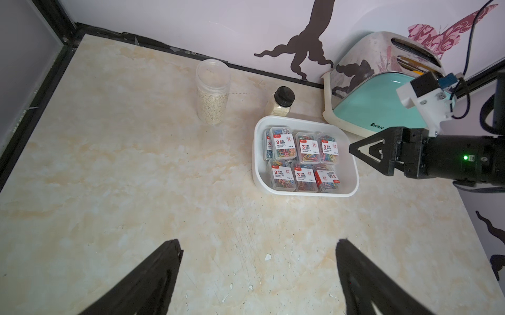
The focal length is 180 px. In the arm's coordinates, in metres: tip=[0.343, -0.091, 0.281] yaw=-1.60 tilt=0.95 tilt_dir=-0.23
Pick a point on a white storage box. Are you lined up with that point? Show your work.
White storage box: pixel (346, 169)
Where the gripper would land if lowered vertically: (215, 246)
Gap right in the picture: about 0.288 m
Gap up in the picture: about 0.152 m
Picture right, in the arm's axes = (cos(yaw), sin(yaw)) = (cos(-1.60), sin(-1.60)) = (-0.029, -1.000)
Picture up, in the arm's axes = (-sin(yaw), cos(yaw)) = (1.000, -0.029)
Move = gap right * picture right + gap up * picture up = 0.288 * (-0.029, -1.000) + 0.152 * (1.000, -0.029) = (0.144, -0.292) m
New position = tip + move = (0.343, -0.091) + (0.144, -0.292) = (0.487, -0.383) m
Distance to move = sqrt(0.144^2 + (-0.292)^2) = 0.326 m
Lined up (within 0.02 m)? 0.326 >= 0.02, so no
